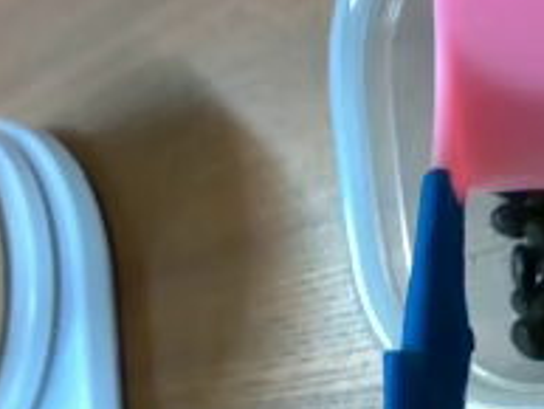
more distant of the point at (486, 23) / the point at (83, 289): The point at (83, 289)
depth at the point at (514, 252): 19 cm
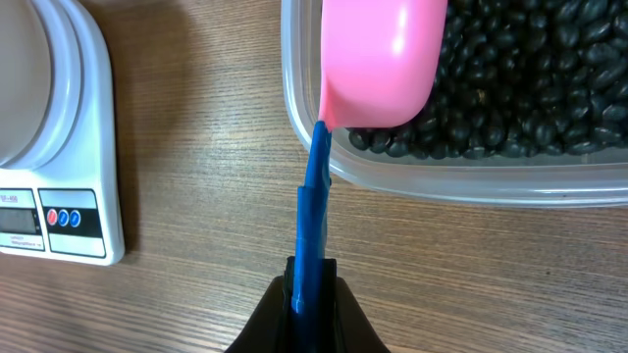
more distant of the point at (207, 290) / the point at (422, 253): The point at (207, 290)
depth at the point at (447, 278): 18 cm
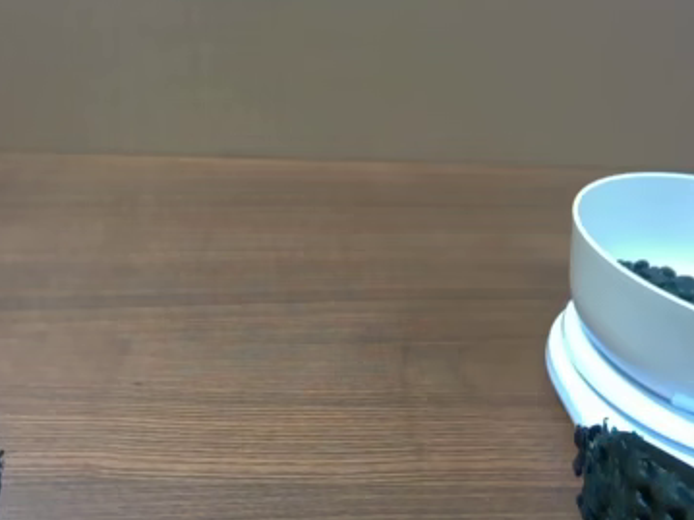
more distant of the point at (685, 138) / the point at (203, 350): The point at (685, 138)
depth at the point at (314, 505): 29 cm
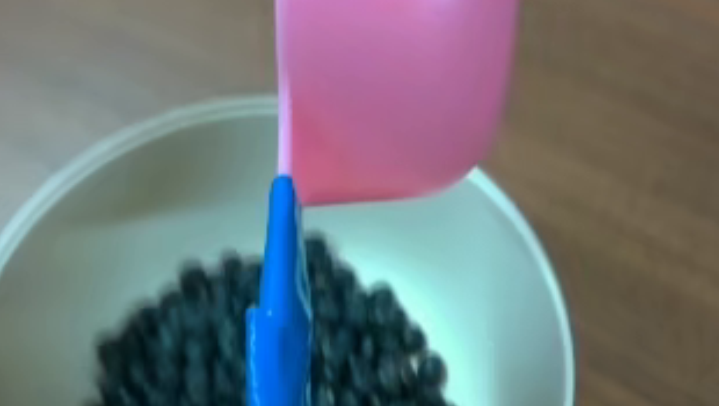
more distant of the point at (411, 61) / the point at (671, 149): The point at (671, 149)
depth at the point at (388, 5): 12 cm
